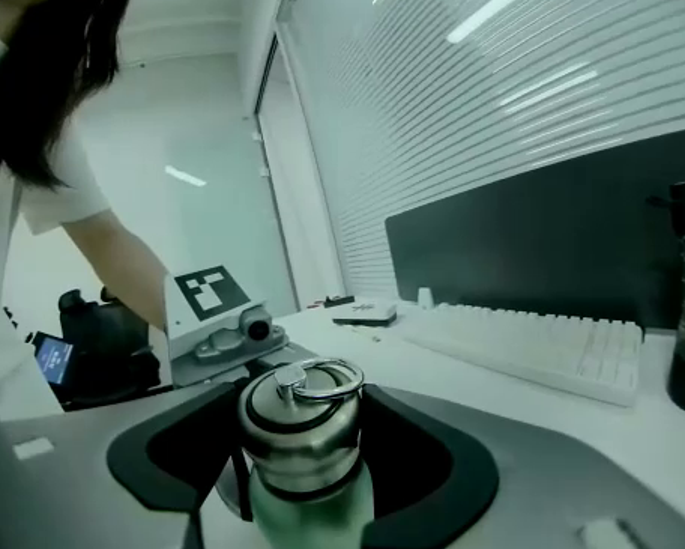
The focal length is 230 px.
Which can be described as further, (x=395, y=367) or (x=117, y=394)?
(x=117, y=394)

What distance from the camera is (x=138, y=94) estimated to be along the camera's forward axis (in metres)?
1.23

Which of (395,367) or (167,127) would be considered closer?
(395,367)

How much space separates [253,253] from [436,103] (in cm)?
156.7

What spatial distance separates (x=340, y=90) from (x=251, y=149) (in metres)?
1.28

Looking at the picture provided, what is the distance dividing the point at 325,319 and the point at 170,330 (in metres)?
0.53

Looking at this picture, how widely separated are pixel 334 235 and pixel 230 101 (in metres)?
1.76

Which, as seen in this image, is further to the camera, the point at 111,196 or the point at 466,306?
the point at 111,196

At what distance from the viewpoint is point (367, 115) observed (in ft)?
1.99

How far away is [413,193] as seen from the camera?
550mm

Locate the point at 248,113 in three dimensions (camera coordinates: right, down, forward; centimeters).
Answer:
(-75.4, -139.6, 159.4)

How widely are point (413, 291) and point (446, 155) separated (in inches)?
12.86

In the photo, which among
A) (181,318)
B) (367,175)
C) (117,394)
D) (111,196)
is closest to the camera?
(181,318)

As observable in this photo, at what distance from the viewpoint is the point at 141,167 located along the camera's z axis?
4.346ft

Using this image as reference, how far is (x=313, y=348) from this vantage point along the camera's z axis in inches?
18.00

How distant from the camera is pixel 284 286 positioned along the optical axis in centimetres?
176.8

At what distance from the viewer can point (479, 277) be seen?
417 mm

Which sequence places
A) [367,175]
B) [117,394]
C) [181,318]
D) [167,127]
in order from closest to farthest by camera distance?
[181,318] → [367,175] → [117,394] → [167,127]

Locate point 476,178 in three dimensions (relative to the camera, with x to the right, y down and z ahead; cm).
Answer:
(26.6, -18.4, 40.4)

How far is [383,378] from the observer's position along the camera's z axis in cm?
30.6

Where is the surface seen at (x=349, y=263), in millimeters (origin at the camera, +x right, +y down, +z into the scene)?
(27, -42, 897)

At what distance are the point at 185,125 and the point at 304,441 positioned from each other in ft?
7.59

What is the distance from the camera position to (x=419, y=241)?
0.53 metres
